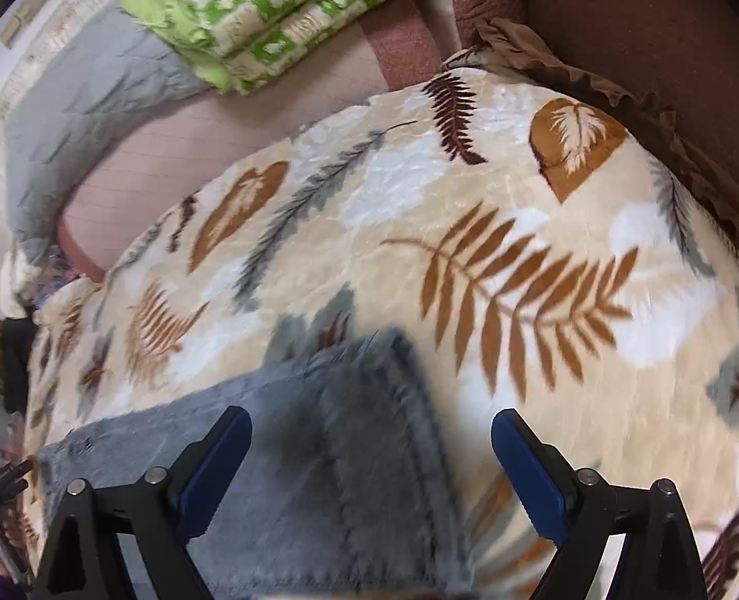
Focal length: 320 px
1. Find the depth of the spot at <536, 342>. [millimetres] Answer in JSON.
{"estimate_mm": 175}
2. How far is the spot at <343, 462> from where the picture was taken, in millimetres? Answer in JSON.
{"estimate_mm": 174}
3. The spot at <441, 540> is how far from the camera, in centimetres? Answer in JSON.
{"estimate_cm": 13.1}
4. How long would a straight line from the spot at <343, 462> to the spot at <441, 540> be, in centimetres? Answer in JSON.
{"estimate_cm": 7.6}
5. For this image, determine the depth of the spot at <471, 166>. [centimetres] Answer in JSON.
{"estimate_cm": 25.9}
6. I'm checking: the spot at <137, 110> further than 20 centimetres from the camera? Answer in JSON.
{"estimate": true}
